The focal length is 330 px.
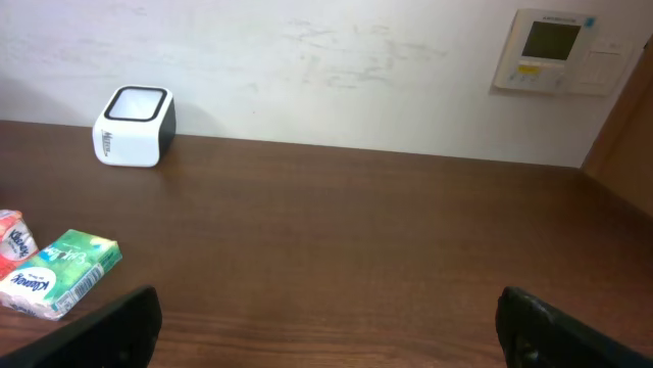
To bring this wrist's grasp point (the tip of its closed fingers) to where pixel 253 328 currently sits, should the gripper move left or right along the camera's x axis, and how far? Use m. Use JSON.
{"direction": "left", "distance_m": 0.058}

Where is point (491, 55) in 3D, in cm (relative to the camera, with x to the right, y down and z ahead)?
(30.0, -22.7, 58.8)

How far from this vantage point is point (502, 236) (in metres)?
0.436

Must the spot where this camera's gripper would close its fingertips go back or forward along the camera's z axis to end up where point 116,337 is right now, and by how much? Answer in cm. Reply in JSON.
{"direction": "back", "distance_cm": 1.8}

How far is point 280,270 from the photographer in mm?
339

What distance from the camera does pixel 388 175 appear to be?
56.1cm

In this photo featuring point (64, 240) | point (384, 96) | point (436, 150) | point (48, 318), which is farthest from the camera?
point (436, 150)

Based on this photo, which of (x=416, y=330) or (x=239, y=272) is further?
(x=239, y=272)

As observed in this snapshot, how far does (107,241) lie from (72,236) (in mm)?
32

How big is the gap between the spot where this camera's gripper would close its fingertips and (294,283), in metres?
0.240

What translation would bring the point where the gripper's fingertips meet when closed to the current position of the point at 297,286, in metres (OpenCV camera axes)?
(-0.025, 0.066, 0.227)

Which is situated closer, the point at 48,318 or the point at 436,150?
the point at 48,318

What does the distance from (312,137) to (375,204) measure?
228mm

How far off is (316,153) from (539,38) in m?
0.444

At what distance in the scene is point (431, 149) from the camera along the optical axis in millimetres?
669

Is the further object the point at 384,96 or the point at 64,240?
the point at 384,96

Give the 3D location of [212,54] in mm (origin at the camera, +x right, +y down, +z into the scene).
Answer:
(-188, -217, 560)

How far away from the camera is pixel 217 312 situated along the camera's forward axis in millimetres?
287

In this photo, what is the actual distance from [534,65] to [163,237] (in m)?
0.670

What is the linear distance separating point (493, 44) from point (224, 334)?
612 mm

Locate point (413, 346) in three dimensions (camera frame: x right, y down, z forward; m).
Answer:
(0.076, 0.137, 0.277)

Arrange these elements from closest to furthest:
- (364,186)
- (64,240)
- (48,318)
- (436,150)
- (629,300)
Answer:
(48,318) → (64,240) → (629,300) → (364,186) → (436,150)

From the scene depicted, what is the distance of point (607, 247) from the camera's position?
0.441 meters

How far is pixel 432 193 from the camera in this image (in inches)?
20.43

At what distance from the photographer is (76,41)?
540mm

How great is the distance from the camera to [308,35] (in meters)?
0.554

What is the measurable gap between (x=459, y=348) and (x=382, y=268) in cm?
10.5
